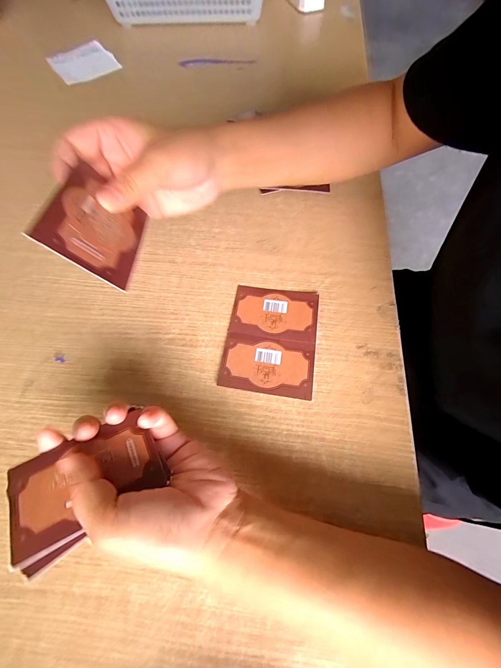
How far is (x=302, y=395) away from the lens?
0.821 ft

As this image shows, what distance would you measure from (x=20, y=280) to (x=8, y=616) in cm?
28.3

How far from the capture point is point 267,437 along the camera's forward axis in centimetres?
23.6

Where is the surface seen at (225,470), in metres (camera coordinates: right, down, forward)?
(-0.019, 0.108, 0.227)

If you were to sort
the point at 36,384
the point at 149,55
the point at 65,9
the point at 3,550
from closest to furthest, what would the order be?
the point at 3,550 → the point at 36,384 → the point at 149,55 → the point at 65,9

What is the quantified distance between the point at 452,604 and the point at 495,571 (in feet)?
1.340

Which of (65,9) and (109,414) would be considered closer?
(109,414)

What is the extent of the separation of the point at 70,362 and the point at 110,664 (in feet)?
0.704

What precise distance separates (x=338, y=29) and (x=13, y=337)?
884 mm

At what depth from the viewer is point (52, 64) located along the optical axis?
0.499 meters

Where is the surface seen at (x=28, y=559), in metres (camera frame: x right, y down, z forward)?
(-0.117, 0.119, 0.153)

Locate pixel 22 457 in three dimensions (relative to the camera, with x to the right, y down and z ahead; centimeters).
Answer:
(-18.2, 9.9, 23.0)

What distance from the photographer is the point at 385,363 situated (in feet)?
0.866

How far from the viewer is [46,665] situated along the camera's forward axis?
0.180 m

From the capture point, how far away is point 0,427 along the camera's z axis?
0.242 meters

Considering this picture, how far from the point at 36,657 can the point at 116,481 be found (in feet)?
0.421

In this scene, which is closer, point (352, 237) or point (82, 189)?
point (82, 189)

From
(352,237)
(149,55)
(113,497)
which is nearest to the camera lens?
(113,497)

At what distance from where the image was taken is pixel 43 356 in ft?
0.885

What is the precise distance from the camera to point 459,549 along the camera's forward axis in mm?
439

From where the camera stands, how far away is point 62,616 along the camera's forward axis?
190 millimetres

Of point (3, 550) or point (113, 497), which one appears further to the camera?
point (3, 550)
